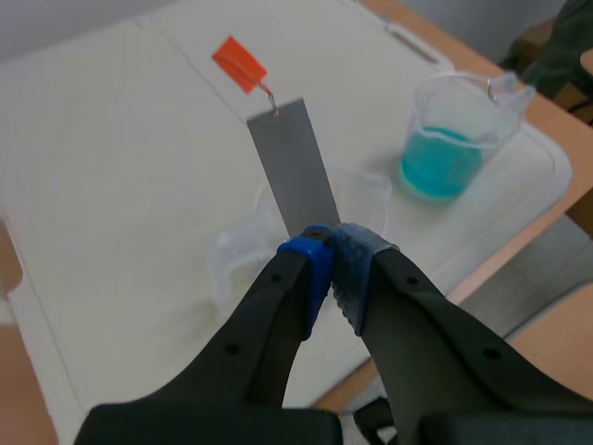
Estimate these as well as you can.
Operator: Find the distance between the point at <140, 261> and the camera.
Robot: ~329 millimetres.
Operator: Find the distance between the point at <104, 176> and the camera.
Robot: ~375 millimetres.
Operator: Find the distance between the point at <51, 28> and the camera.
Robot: ~577 millimetres.
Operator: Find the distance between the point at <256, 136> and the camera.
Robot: ~257 millimetres.
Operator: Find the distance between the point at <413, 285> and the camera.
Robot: ~90 millimetres.
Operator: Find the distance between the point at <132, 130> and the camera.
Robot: ~410 millimetres.
